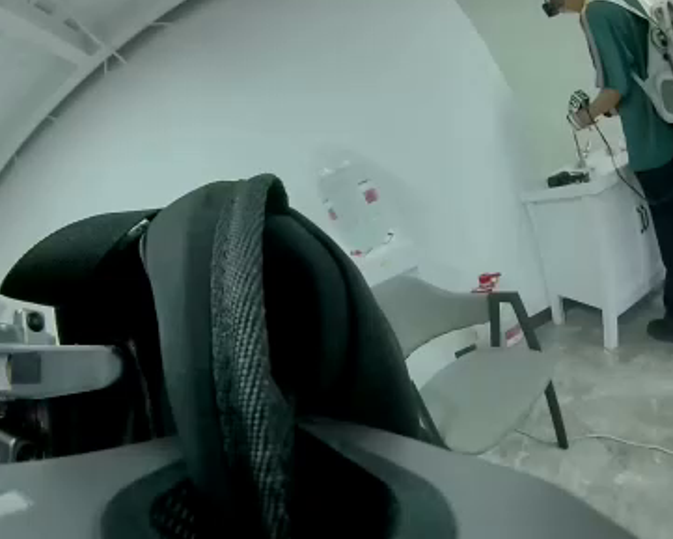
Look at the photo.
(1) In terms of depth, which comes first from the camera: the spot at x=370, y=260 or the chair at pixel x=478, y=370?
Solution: Should be the chair at pixel x=478, y=370.
